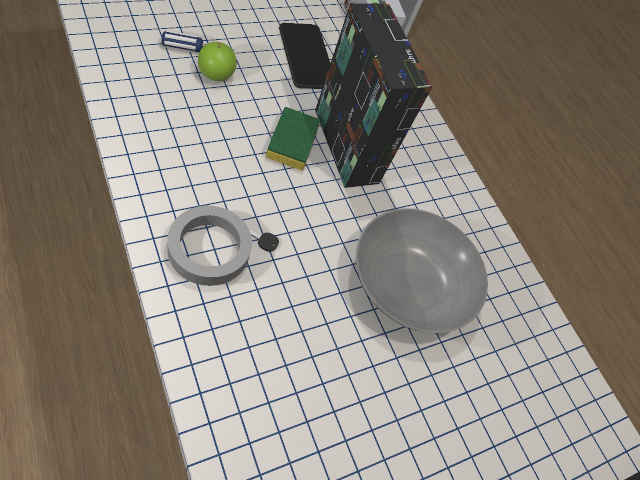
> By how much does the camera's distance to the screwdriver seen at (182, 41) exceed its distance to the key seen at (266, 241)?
13.4 cm
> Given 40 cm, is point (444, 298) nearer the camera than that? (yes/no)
no
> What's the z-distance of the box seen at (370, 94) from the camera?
72.5 cm
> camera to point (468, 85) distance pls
211.0 cm
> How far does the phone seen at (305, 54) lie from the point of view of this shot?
96.4 cm
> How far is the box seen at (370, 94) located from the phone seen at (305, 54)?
28.8 cm
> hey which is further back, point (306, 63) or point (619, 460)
point (306, 63)
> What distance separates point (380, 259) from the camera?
78.5 cm
